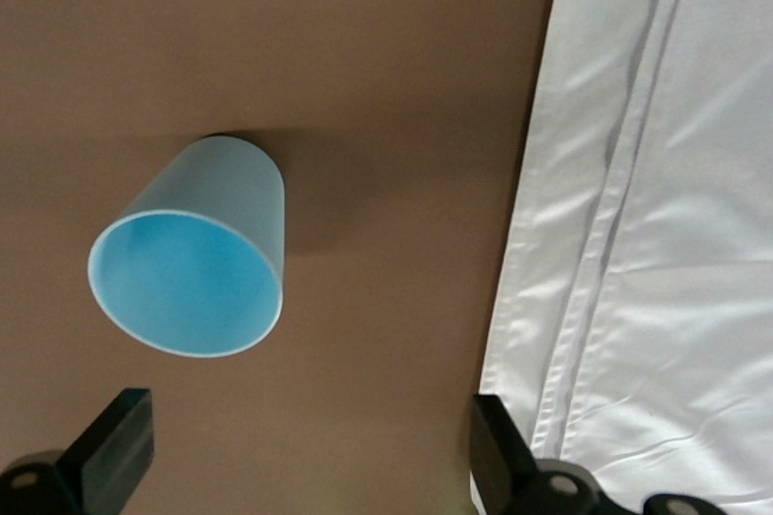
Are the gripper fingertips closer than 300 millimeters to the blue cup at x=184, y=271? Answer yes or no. yes
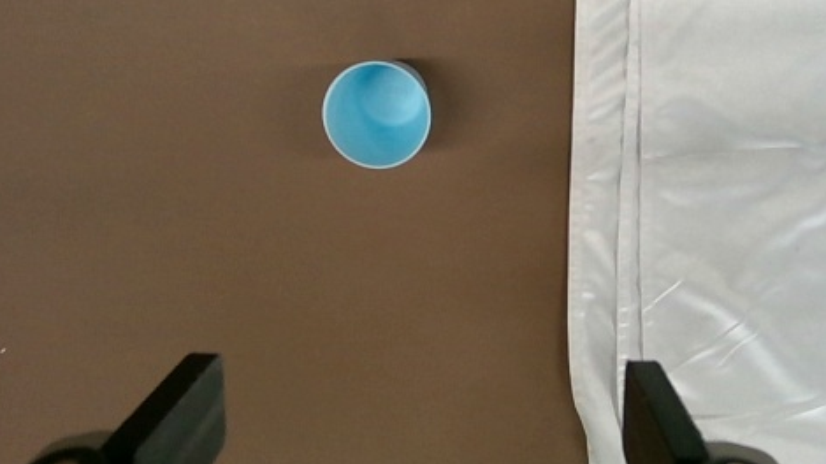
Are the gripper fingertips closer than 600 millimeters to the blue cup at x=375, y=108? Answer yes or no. yes
